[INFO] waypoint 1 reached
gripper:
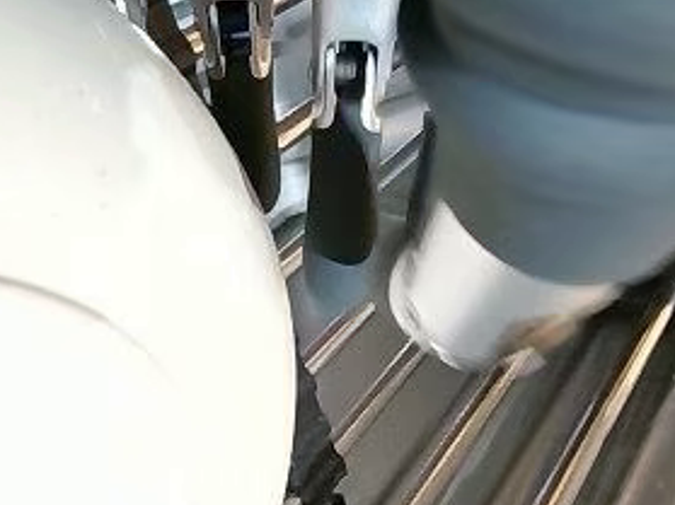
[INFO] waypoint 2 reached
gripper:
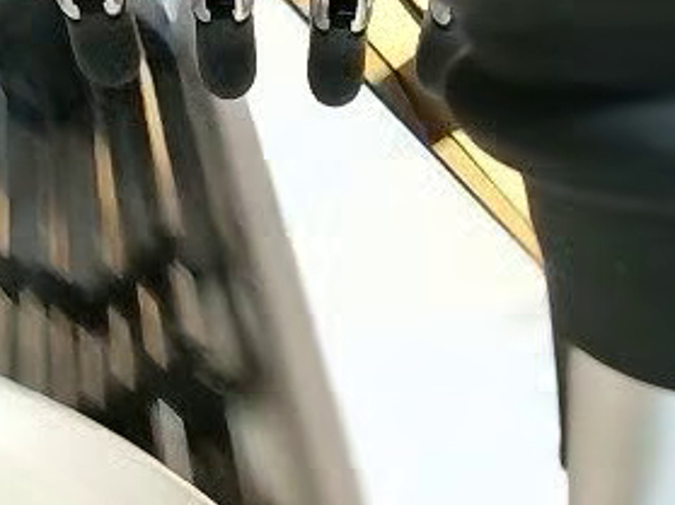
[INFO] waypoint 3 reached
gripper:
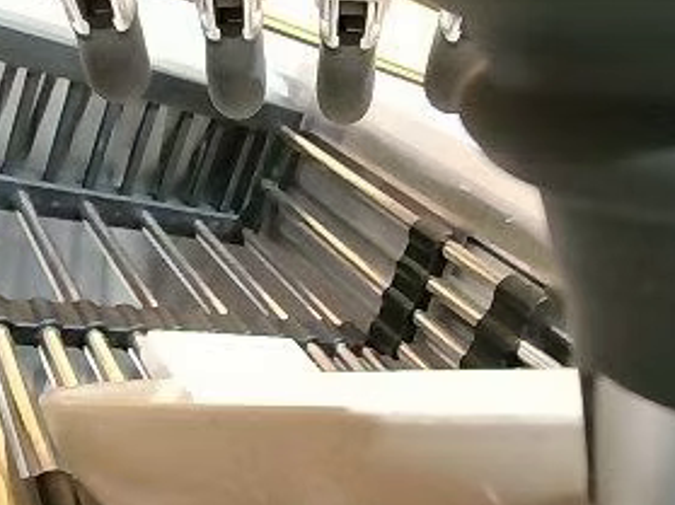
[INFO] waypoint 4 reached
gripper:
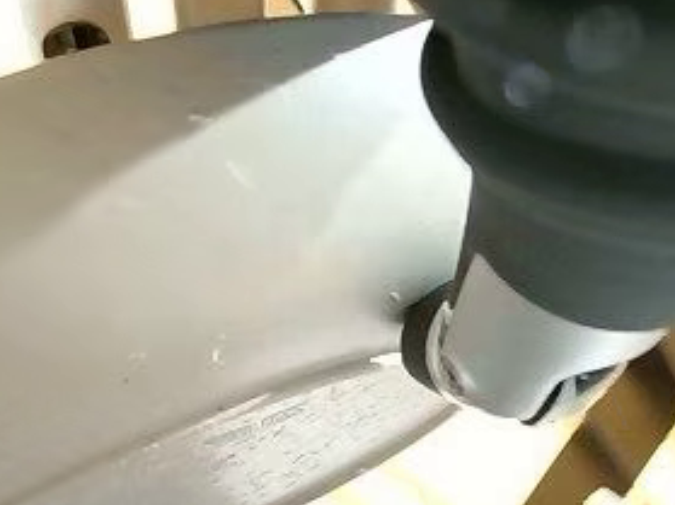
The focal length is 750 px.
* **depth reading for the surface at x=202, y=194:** 96 millimeters
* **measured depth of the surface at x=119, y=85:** 93 millimeters
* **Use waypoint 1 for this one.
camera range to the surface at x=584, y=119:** 64 millimeters
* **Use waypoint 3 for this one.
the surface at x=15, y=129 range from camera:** 362 millimeters
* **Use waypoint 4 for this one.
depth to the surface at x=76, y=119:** 91 millimeters
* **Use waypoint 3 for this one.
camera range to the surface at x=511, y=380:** 96 millimeters
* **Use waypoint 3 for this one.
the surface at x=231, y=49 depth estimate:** 176 millimeters
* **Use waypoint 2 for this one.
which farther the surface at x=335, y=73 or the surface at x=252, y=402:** the surface at x=252, y=402
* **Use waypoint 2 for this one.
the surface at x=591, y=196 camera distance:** 61 millimeters
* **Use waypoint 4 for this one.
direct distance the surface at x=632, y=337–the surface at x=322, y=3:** 92 millimeters
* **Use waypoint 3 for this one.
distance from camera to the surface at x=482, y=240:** 328 millimeters
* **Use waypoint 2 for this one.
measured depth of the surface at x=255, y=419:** 279 millimeters
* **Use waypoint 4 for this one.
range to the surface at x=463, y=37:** 62 millimeters
